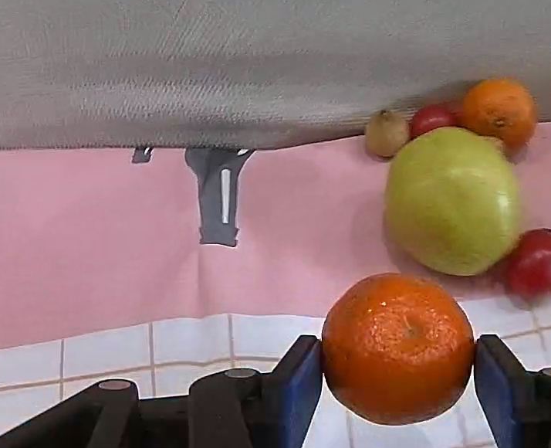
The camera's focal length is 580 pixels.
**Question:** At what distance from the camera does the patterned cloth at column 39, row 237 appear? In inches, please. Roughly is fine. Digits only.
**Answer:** 12

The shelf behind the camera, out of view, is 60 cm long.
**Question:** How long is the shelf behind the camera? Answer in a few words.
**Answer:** 60 cm

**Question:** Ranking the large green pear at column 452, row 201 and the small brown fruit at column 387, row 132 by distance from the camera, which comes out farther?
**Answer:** small brown fruit

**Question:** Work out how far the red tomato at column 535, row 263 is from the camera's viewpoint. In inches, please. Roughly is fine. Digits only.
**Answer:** 10

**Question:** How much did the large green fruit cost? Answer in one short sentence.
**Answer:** The photo doesn't show what the green fruit cost, so I can't tell.

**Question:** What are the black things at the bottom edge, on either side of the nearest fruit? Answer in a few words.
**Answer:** The gripper's fingers

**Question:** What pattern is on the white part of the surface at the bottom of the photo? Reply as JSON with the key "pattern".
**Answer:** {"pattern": "grid of thin lines"}

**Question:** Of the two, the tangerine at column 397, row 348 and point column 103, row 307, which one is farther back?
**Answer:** point column 103, row 307

